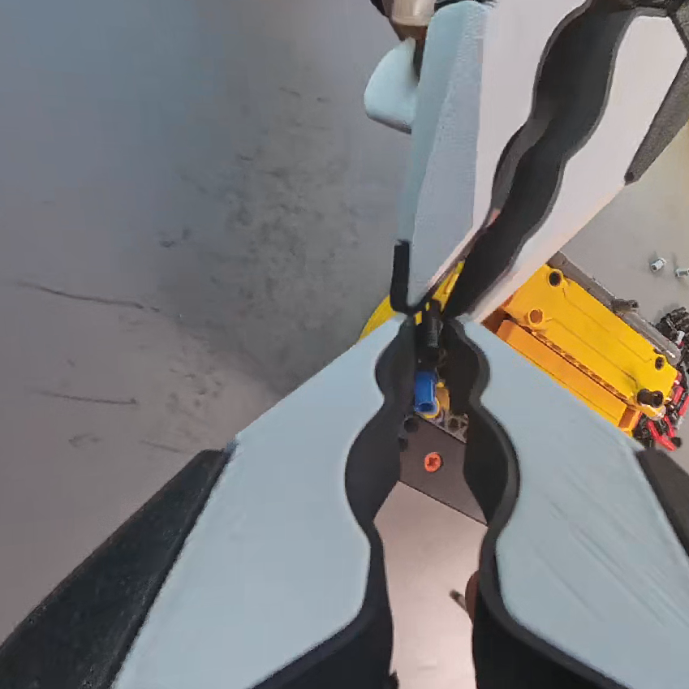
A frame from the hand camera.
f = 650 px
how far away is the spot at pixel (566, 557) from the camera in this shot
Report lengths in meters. 0.073
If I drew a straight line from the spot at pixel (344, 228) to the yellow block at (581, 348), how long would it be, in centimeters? 12.3
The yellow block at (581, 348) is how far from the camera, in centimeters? 24.1
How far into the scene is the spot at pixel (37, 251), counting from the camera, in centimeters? 25.6
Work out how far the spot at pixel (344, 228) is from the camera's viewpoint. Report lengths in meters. 0.305
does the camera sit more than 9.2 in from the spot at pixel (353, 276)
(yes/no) yes
